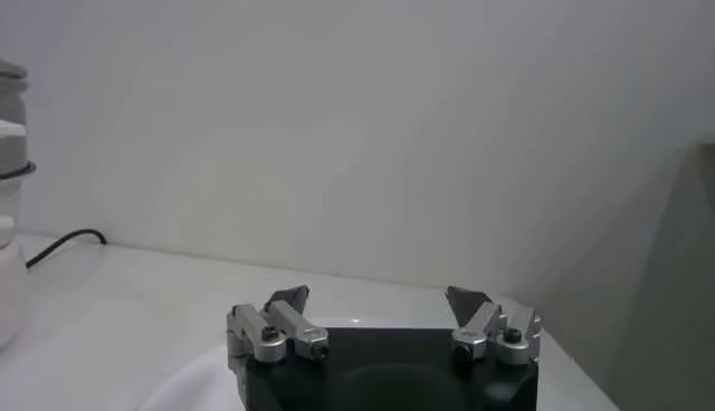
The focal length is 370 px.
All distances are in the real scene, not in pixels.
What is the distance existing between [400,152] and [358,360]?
423mm

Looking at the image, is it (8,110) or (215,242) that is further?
(215,242)

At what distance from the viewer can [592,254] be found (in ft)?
1.839

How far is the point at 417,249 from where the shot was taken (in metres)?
0.570

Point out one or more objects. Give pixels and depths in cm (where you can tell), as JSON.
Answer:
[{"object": "power cord", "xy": [56, 245]}, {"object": "flat white plate", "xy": [200, 374], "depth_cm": 26.7}]

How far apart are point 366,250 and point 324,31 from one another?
322mm

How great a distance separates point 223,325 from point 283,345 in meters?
0.269

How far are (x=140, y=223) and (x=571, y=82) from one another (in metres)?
0.678

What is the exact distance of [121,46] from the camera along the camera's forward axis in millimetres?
527

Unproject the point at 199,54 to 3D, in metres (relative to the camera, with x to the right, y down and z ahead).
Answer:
(-0.232, -0.227, 0.525)

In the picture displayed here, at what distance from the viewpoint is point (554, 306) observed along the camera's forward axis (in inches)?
22.91

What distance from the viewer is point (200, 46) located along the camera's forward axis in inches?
20.60

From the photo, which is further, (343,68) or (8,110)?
(343,68)

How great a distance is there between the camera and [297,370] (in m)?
0.139

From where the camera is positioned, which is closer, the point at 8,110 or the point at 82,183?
the point at 8,110

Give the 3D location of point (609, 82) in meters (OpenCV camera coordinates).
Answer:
(0.344, -0.180, 0.504)

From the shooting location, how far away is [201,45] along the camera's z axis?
1.715ft

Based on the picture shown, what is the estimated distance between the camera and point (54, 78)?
0.537 meters
